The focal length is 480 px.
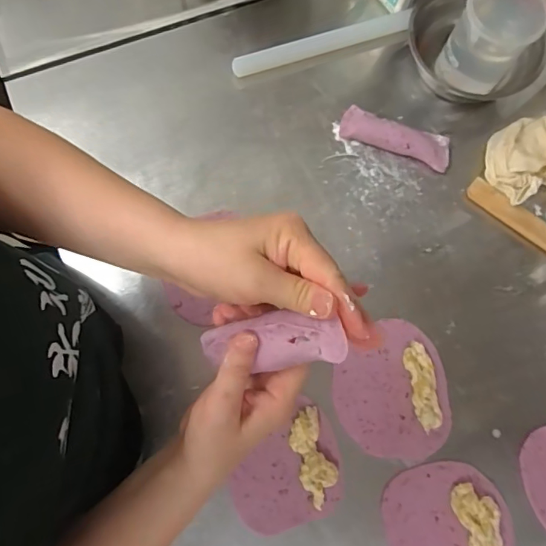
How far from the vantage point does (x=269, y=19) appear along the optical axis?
0.74 metres

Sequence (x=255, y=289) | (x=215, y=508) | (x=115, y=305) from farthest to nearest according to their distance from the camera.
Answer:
(x=115, y=305) → (x=215, y=508) → (x=255, y=289)

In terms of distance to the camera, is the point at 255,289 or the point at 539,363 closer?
the point at 255,289

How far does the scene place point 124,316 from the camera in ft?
1.97

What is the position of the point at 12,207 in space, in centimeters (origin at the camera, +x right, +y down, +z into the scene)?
(-17.9, -4.5, 33.0)

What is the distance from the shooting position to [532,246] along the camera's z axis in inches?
25.05

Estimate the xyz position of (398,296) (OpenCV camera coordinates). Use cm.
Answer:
(16.3, 3.1, 62.2)

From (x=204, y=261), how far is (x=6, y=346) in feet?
0.43

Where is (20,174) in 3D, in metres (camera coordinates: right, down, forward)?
(-0.167, -0.065, 0.317)

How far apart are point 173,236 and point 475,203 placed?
0.49 m

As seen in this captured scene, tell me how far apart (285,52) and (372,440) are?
1.765ft

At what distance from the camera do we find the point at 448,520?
1.821 ft

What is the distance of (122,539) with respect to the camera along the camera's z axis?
1.100ft

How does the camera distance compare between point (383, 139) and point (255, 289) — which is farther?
point (383, 139)

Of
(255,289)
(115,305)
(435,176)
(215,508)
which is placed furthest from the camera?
(435,176)

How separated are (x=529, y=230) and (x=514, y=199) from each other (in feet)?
0.15

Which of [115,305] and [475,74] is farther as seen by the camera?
[475,74]

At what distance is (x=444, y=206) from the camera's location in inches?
25.81

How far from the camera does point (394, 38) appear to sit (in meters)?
0.72

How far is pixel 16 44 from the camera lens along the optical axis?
68.4 centimetres

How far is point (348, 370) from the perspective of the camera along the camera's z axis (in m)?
0.60

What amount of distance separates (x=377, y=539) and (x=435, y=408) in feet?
0.53
